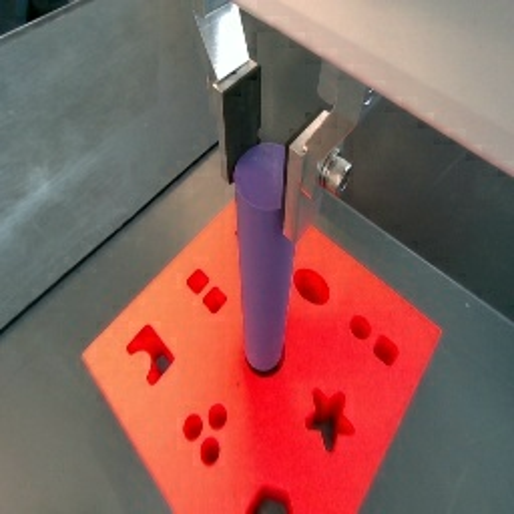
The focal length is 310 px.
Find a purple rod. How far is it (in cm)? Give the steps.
Pixel: (266, 251)
Edge pixels: (239, 258), (291, 255)
Apparent size = √((291 − 239)² + (258 − 255)²) = 52 px
Actual size ≈ 2.8 cm
Depth = focal length × actual size ÷ apparent size = 310 × 2.8 ÷ 52 = 16.7 cm
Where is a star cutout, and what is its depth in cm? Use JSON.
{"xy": [328, 416], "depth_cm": 26.8}
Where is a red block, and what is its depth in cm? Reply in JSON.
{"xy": [215, 434], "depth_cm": 24.0}
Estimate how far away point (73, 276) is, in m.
0.379
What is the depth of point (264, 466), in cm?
22.9
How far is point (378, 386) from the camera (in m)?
0.253
